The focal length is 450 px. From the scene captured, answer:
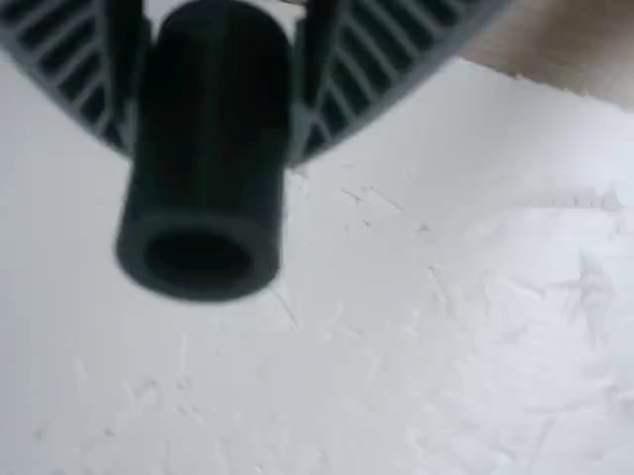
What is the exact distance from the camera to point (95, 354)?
0.273 meters

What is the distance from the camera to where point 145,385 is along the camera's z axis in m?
0.275

